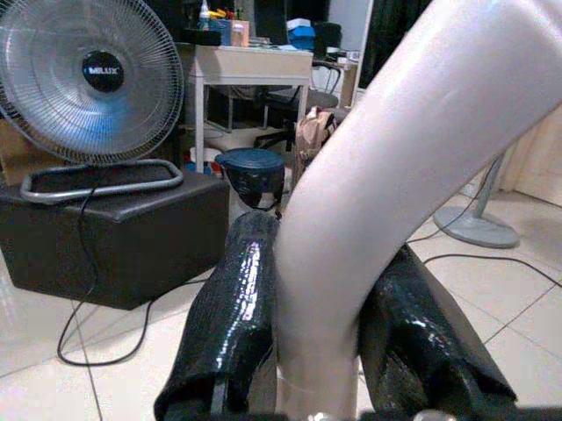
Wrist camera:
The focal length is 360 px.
Q: Guess how far the spot at pixel (175, 70) is from the lens. In inches, please.
A: 38 inches.
Q: Guess how far the spot at pixel (325, 404) is from the lens. In inches, please.
A: 3 inches.
Q: Guess how far the spot at pixel (160, 106) is from the lens. In inches, please.
A: 37 inches.
Q: Guess how far the spot at pixel (281, 346) is from the lens. In inches, please.
A: 3 inches.
